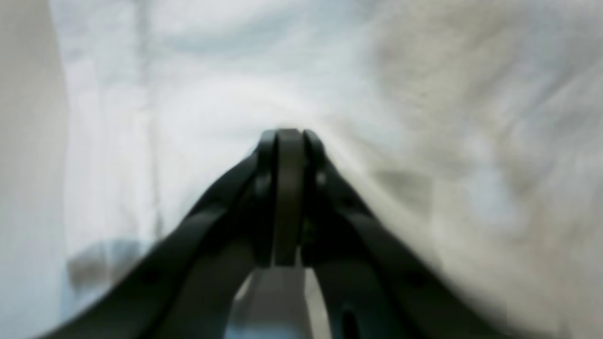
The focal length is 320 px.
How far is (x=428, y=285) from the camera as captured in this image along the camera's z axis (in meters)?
0.062

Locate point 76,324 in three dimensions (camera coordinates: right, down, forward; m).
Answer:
(-0.037, 0.025, 0.049)

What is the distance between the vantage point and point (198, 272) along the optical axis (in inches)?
2.66

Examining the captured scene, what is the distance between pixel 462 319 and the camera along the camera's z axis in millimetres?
56

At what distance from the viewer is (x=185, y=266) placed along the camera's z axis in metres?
0.063

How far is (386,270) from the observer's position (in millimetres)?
65

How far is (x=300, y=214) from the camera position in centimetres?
9.6

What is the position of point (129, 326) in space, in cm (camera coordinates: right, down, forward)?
(-2.8, 2.6, 5.0)

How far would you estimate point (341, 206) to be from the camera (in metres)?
0.084

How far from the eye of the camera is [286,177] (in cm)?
9.5

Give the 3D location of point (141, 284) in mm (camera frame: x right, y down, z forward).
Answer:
(-30, 22, 58)

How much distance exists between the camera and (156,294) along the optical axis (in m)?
0.056
